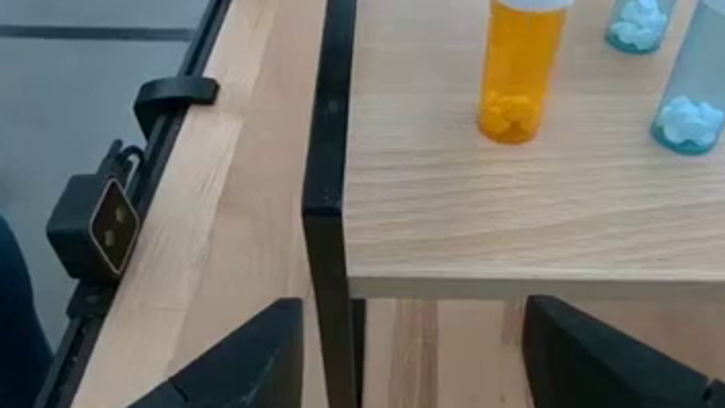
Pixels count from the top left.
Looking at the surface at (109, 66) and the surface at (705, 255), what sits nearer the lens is the surface at (705, 255).
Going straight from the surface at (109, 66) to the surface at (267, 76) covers 155 centimeters.
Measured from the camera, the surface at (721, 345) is 34 centimeters away.
